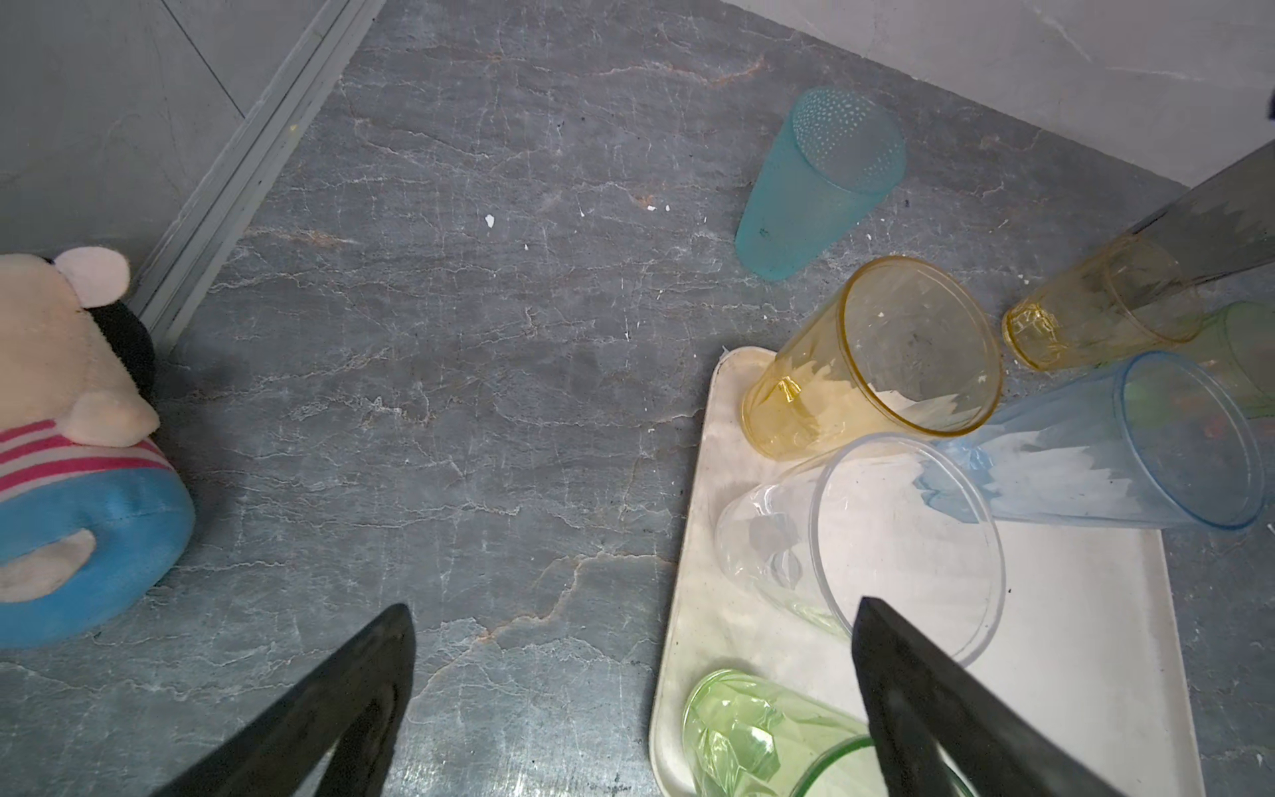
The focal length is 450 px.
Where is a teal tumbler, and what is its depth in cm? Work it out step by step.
Position in the image: (834, 164)
Edges: (764, 162), (865, 214)
Size in the image = sqrt((865 - 764)^2 + (214 - 162)^2) = 114 px
Real size ≈ 7.1 cm
Depth = focal length * real size / size in the image = 450 * 7.1 / 114 = 28.0 cm
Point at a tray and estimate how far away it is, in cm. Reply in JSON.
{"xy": [1082, 657], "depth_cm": 32.2}
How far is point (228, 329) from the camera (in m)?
0.284
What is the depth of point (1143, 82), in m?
0.471
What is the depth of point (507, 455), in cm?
29.2
